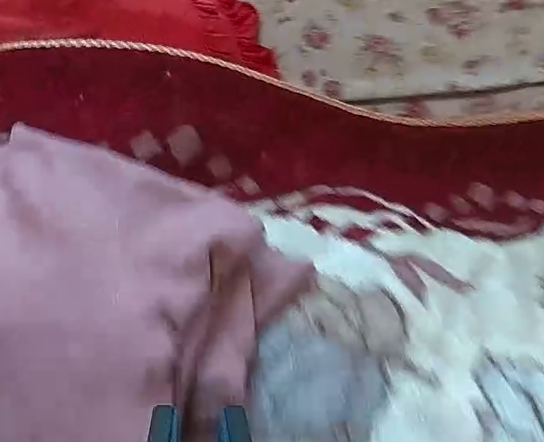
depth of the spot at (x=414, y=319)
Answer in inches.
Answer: Somewhere near 10.9in.
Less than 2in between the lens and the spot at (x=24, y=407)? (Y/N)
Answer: N
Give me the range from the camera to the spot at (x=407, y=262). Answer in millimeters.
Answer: Roughly 331mm.
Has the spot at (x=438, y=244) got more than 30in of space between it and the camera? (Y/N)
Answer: N
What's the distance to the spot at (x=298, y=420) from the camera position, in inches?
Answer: It's roughly 7.8in from the lens.
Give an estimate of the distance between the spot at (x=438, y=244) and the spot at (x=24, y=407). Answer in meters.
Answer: Roughly 0.312m in a straight line.
